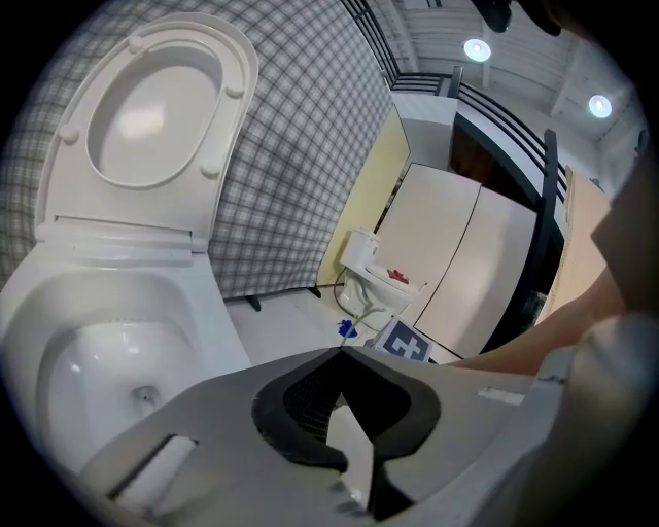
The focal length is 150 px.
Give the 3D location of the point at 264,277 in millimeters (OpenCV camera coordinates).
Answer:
(-385, 70, 835)

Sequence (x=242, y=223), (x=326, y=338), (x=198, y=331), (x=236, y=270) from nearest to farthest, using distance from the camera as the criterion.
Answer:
(x=198, y=331) → (x=242, y=223) → (x=236, y=270) → (x=326, y=338)

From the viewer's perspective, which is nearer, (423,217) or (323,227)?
(323,227)

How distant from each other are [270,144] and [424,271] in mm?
1654

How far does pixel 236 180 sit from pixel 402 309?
1270 mm

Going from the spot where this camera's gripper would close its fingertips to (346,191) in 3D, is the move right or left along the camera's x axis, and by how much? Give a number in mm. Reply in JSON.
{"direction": "right", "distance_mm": 90}

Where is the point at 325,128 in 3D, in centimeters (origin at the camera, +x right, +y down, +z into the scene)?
(-3.3, -70.1, 64.3)

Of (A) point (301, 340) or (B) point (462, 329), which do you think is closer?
(A) point (301, 340)

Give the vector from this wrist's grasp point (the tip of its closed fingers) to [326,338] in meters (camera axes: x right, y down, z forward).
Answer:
(-0.039, 0.373, 0.746)

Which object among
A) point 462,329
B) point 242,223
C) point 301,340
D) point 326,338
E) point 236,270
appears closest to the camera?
point 242,223

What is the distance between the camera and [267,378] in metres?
0.062

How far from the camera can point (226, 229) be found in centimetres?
55.8

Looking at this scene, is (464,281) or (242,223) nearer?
(242,223)

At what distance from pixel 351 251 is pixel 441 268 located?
1004mm

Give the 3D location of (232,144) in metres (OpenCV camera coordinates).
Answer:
(-0.211, -0.255, 0.246)

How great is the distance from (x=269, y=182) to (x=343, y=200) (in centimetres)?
56.9

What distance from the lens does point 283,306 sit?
948mm

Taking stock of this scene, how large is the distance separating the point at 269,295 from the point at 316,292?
42.0cm

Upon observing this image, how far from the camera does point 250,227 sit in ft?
2.117

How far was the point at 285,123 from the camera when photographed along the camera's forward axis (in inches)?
19.64

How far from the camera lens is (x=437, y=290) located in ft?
4.660

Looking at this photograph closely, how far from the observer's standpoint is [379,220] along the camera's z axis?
1702 mm

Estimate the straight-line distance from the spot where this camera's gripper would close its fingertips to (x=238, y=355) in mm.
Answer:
126

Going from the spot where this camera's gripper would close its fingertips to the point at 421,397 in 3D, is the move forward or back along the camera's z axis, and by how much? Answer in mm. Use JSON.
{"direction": "back", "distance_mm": 67}

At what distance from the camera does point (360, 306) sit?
125.9 centimetres

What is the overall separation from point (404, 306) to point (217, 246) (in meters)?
1.199

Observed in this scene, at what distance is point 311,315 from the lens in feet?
3.259
